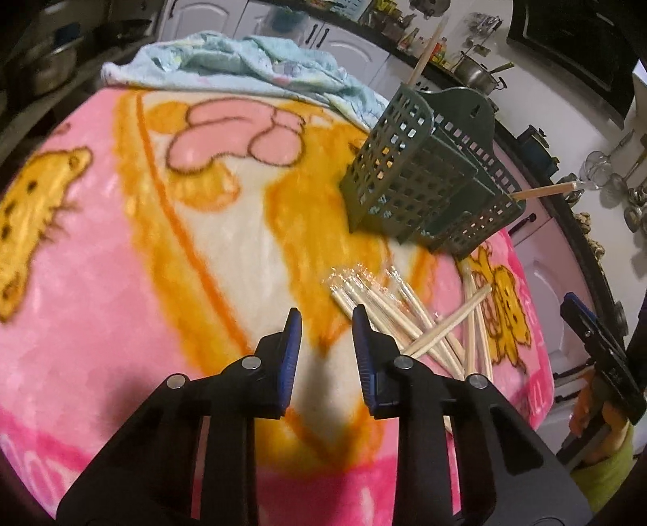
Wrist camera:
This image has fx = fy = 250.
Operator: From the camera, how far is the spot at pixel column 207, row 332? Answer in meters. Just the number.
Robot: 0.122
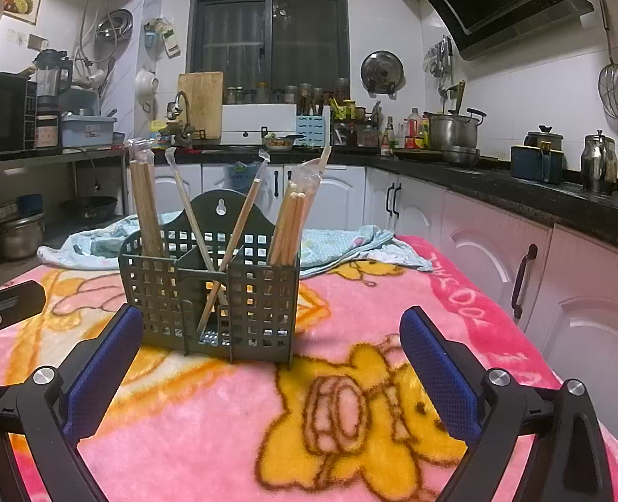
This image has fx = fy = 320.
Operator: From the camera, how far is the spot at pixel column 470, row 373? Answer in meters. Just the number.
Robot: 0.079
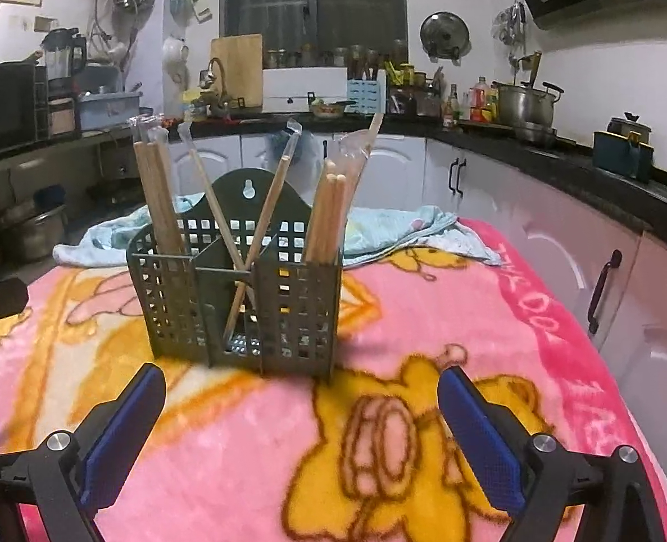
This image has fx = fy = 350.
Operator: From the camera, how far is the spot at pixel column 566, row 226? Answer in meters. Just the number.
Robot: 0.484
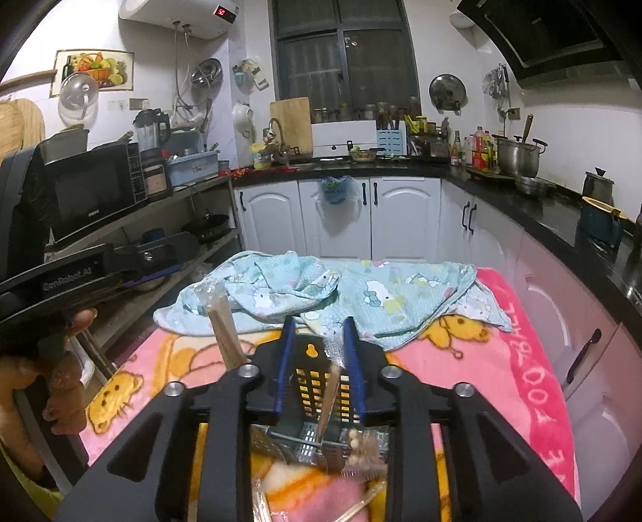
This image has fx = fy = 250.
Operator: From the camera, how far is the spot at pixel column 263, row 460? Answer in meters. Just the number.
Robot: 0.226
